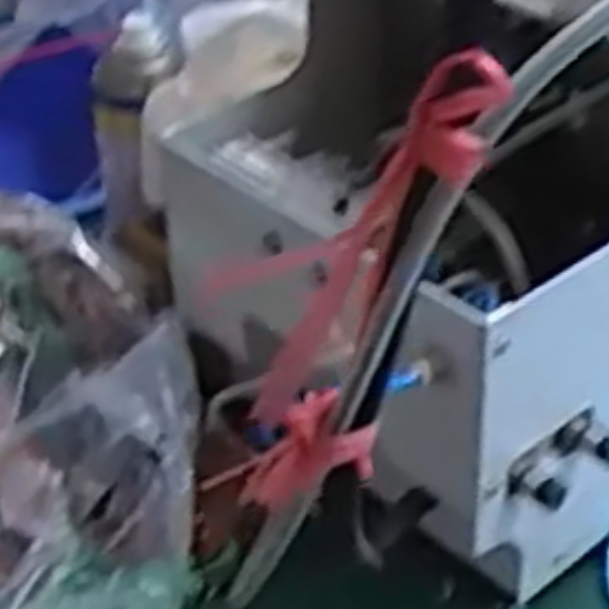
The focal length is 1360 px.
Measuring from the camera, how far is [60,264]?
0.73 metres

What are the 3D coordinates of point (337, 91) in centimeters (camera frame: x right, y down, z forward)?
(1.6, -10.3, 65.5)

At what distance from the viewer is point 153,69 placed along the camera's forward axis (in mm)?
776

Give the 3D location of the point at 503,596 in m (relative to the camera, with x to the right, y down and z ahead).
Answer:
(0.096, 0.141, 0.667)

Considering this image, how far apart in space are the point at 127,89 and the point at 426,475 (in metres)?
0.31

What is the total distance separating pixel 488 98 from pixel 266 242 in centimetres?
26.3

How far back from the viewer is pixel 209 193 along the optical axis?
64.1cm

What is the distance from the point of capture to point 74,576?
0.66 m

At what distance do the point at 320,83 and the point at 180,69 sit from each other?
4.30 inches

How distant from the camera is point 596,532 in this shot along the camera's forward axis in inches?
26.63

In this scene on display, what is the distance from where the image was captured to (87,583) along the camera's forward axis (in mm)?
662

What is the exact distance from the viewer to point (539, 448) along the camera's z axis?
61.0cm

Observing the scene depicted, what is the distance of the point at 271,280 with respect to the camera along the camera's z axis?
63.9cm

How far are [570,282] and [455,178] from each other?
18.0 centimetres

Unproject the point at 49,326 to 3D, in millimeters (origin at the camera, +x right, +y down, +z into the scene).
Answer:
(-137, 12, 728)

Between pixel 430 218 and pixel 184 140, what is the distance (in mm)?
271

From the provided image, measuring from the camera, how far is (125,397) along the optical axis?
601 mm

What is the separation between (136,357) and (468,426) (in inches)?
5.88
